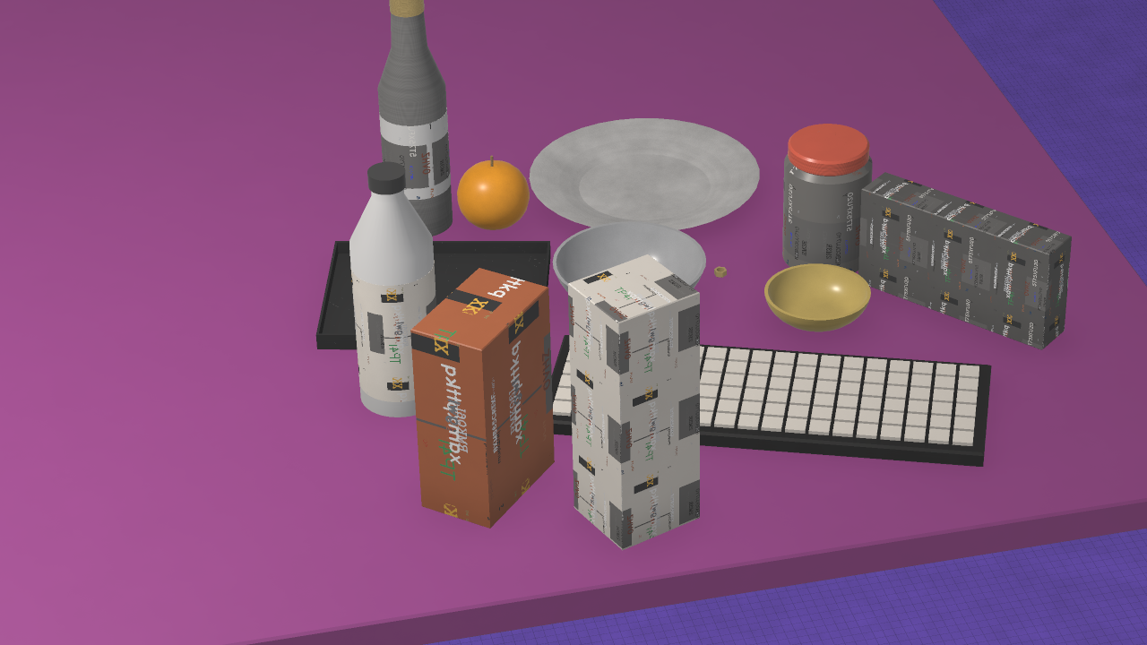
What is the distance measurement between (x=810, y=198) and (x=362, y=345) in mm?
418

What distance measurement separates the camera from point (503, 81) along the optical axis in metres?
2.882

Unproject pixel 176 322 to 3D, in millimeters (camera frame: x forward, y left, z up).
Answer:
(2526, 343, 0)

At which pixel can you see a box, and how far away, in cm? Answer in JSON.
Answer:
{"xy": [483, 396], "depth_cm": 219.7}

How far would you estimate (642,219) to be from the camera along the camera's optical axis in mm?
2645

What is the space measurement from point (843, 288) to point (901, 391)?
0.170m

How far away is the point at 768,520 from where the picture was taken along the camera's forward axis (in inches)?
89.22

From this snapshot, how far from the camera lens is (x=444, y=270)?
258.2 centimetres

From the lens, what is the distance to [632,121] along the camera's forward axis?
277.2 centimetres

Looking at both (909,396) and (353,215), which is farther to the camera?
(353,215)

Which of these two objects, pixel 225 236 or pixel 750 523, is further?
pixel 225 236

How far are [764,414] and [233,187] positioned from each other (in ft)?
2.050

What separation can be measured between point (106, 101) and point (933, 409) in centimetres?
94.8

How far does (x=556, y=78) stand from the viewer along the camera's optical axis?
113.61 inches

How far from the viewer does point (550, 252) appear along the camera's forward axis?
260.9cm

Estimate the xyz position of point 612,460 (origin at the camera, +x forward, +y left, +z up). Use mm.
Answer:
(2203, -29, -103)

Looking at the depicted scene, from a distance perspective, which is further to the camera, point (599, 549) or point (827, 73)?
point (827, 73)

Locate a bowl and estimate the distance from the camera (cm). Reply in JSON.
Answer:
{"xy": [817, 296], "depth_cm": 252.7}

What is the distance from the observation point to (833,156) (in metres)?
2.501
